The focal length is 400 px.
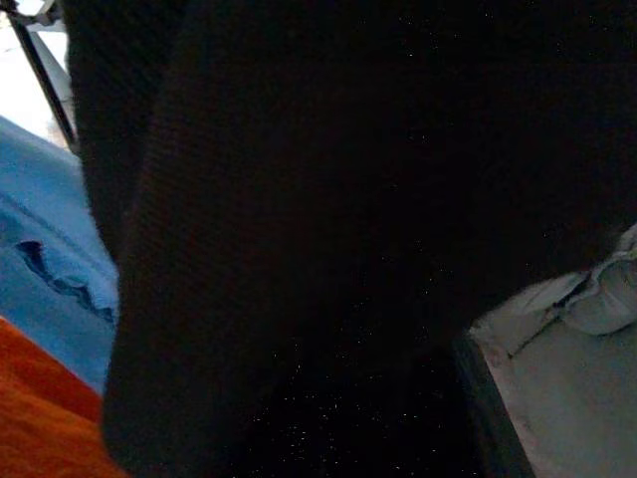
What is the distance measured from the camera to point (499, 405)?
0.063 m

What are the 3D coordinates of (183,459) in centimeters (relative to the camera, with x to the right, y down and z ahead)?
(-2.1, 3.4, 6.0)

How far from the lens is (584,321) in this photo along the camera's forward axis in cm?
38.3

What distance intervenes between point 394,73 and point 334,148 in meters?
0.012

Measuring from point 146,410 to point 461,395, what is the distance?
0.049 meters

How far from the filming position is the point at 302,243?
0.054 meters

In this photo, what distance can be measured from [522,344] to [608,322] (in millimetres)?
164

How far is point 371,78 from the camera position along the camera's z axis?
0.051m

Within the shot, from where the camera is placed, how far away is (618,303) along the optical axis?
13.30 inches

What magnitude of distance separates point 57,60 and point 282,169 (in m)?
0.749

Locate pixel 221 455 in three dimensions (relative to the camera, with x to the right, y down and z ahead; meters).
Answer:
(-0.015, 0.033, 0.060)

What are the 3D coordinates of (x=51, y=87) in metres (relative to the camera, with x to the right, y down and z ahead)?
(-0.420, -0.231, 0.625)

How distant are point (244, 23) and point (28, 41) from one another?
28.44 inches

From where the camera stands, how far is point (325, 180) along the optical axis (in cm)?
5.3

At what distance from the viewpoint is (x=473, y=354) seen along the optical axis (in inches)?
2.67

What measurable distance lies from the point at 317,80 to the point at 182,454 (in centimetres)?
5.7

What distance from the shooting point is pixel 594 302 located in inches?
14.30

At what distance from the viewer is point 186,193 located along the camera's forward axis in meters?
0.054
